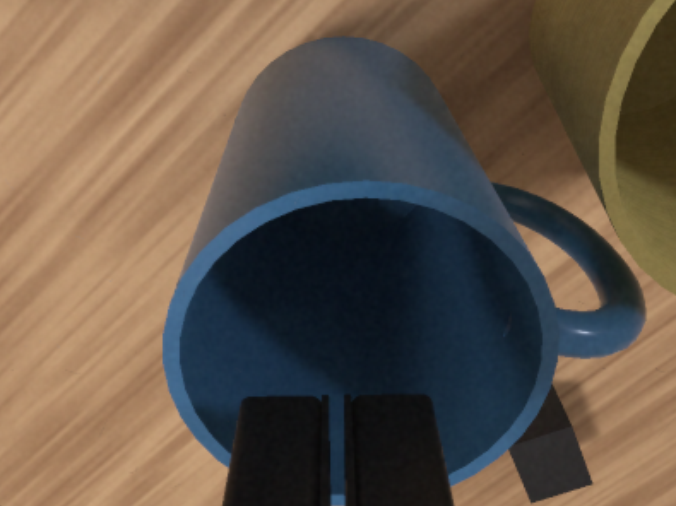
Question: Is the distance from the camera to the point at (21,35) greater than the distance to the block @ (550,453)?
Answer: no

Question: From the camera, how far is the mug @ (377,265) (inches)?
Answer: 8.7 inches

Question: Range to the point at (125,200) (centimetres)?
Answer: 23.6 centimetres

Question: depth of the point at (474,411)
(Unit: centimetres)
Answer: 14.9 centimetres

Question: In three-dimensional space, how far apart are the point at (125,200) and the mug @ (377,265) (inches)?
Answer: 3.5 inches

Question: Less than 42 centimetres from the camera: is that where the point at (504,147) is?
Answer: yes

